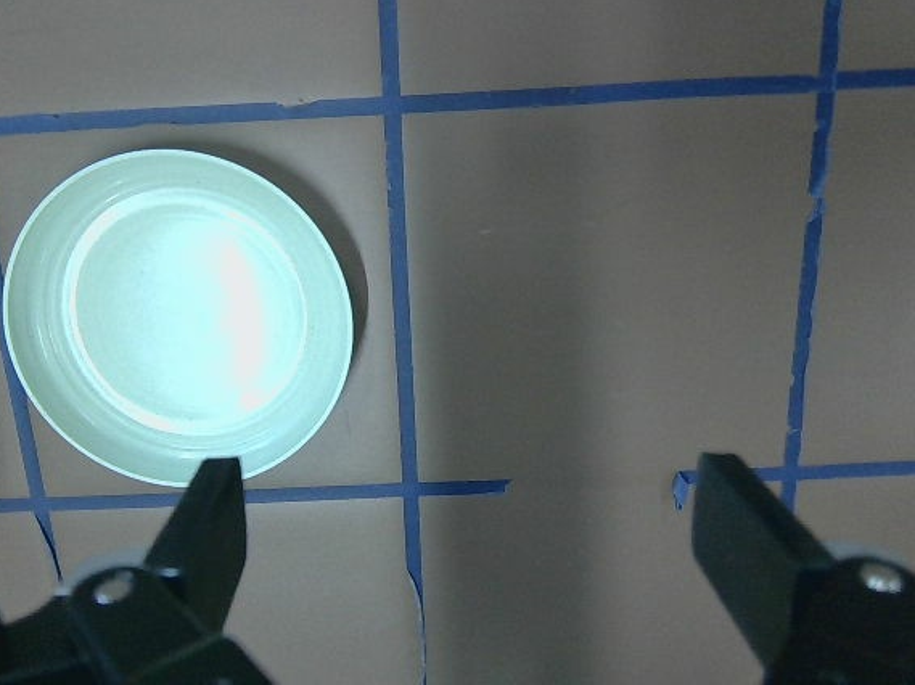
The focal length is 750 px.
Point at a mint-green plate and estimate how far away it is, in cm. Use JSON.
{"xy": [180, 322], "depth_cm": 44.5}
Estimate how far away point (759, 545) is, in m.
0.119
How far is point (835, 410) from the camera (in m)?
0.463
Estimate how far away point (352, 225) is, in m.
0.434
